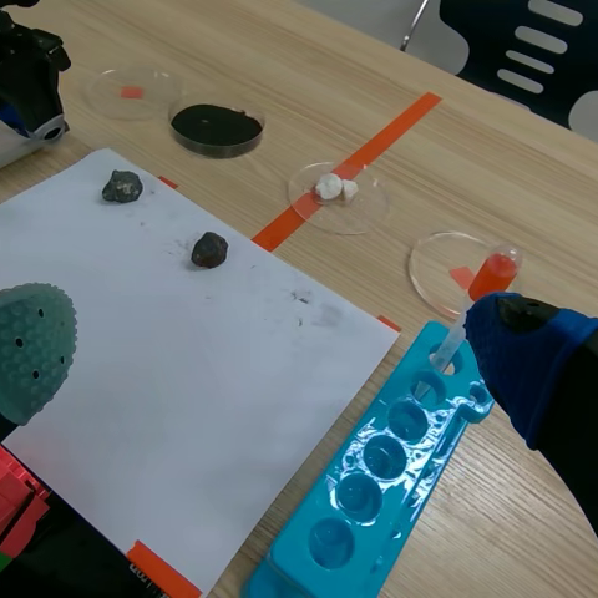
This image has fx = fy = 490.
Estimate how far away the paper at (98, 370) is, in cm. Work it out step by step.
Physical span ≈ 20.7 cm
Opposite edges: (27, 465), (213, 217)
Span in the image = √((213 − 27)² + (465 − 217)²) = 310 px
Depth = focal length × physical span ÷ span in the image = 490 × 20.7 ÷ 310 = 32.7 cm
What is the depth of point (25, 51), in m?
0.30
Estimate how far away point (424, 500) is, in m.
0.25
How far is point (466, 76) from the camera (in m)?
1.12
